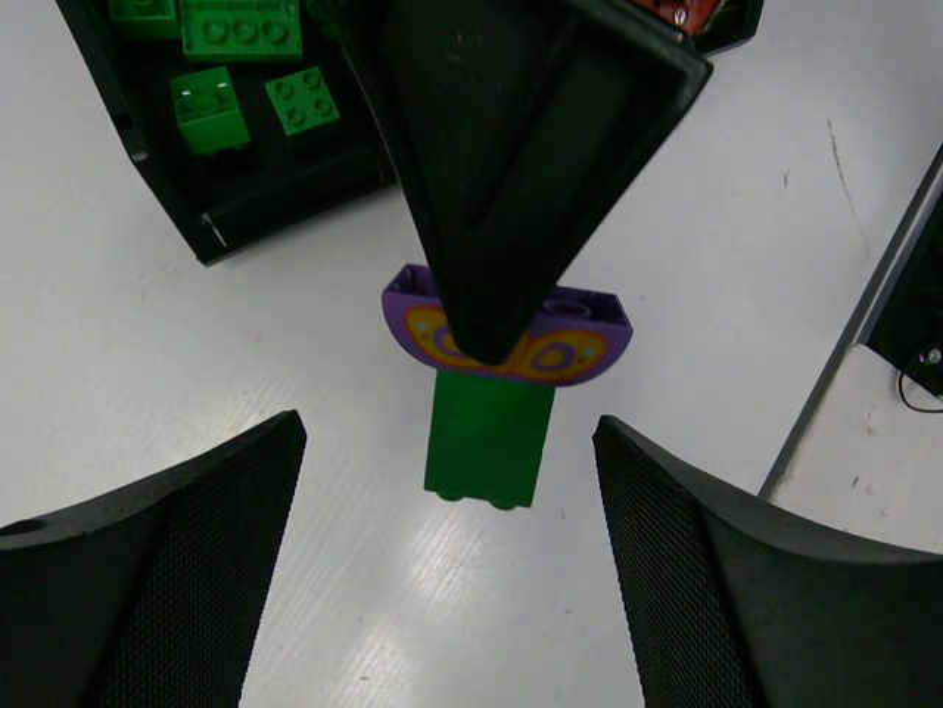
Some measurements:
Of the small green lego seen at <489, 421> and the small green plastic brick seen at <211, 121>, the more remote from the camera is the small green plastic brick.
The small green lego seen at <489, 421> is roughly 0.031 m across.
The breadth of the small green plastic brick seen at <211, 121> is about 0.031 m.
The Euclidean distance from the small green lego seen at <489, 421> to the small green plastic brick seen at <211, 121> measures 0.240 m.
